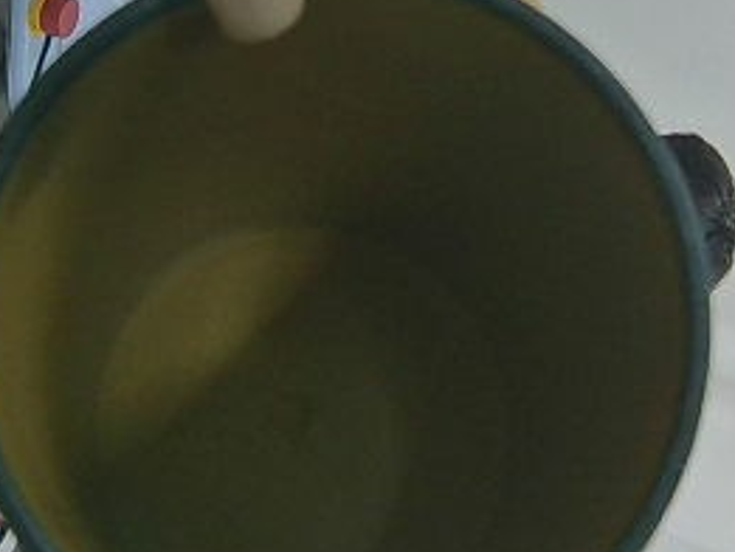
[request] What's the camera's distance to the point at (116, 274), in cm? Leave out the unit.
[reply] 18.7
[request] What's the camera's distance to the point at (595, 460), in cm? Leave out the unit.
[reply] 16.4
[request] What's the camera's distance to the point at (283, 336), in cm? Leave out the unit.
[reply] 20.3
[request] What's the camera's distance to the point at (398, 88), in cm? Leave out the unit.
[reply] 16.6
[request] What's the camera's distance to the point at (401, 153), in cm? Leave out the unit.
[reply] 17.9
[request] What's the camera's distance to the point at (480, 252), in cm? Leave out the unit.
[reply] 18.7
